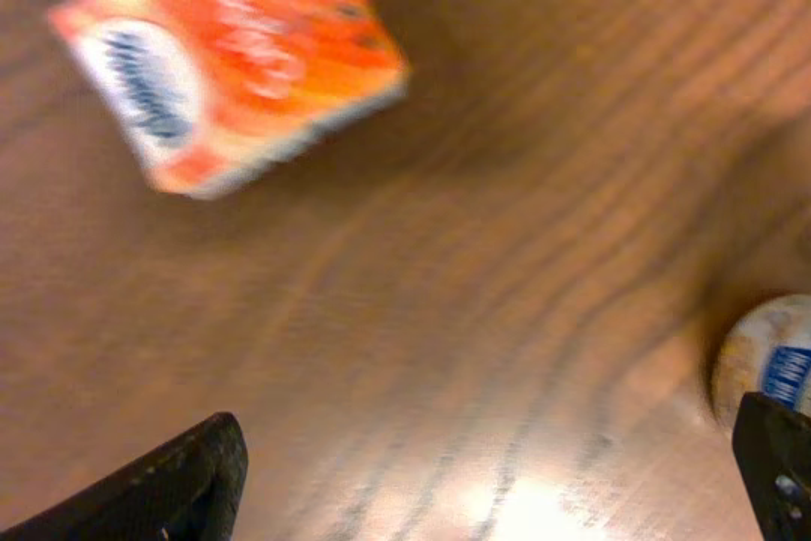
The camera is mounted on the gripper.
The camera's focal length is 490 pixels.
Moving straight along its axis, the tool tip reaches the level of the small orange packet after 65 mm.
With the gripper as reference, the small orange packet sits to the left.
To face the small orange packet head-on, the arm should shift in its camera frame up.
